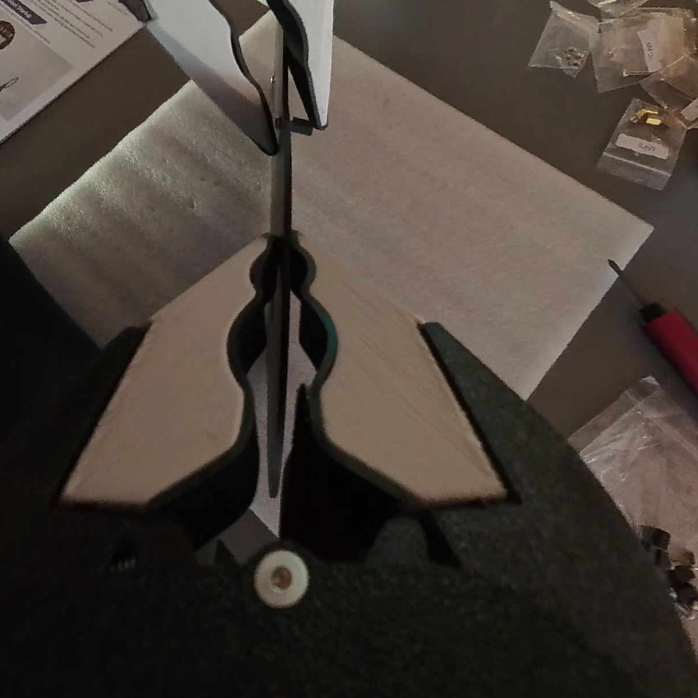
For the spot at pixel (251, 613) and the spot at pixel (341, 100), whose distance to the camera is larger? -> The spot at pixel (341, 100).
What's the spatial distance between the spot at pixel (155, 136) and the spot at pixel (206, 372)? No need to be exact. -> 29 cm.
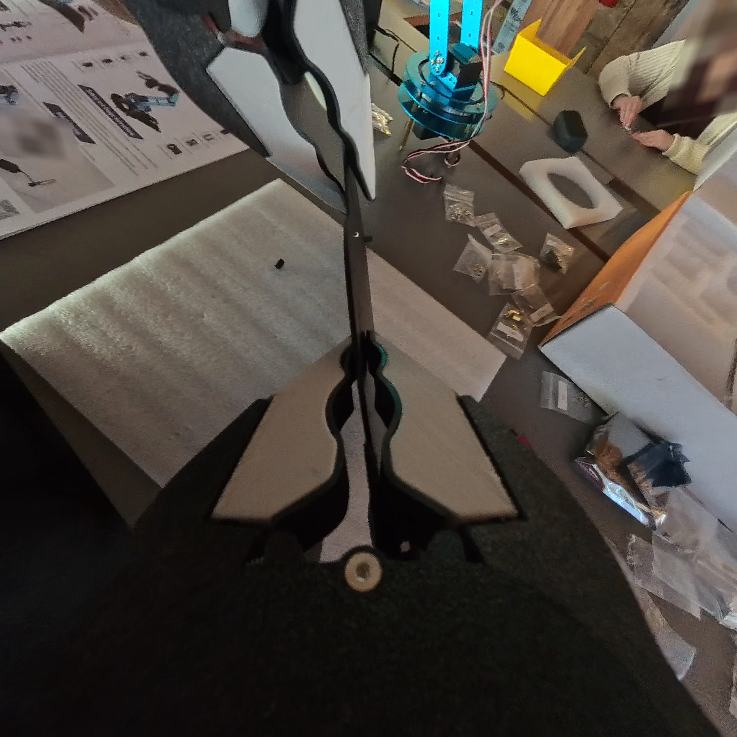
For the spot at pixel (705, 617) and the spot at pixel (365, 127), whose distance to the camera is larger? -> The spot at pixel (705, 617).
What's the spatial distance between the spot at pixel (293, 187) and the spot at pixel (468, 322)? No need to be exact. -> 25 cm.
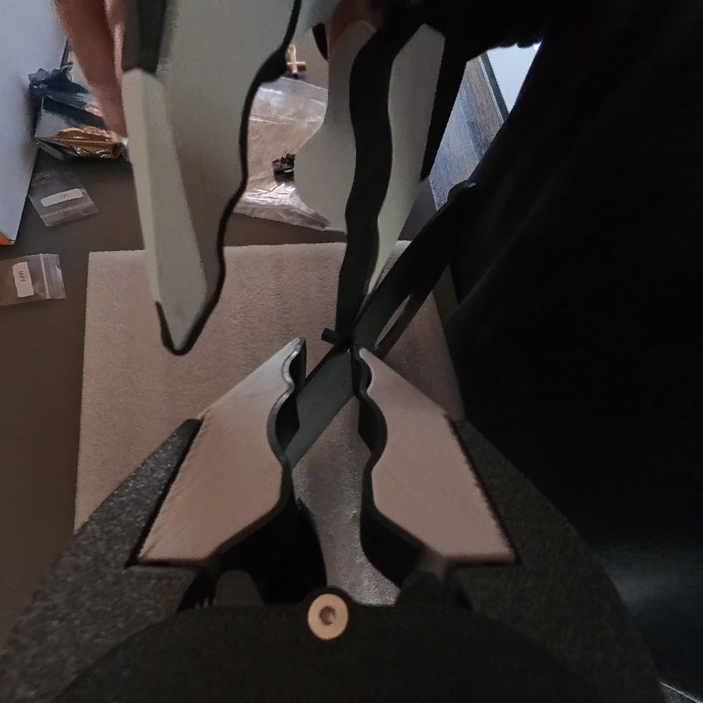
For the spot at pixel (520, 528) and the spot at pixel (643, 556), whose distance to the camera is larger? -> The spot at pixel (643, 556).
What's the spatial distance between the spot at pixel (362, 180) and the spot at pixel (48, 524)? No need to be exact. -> 26 cm.
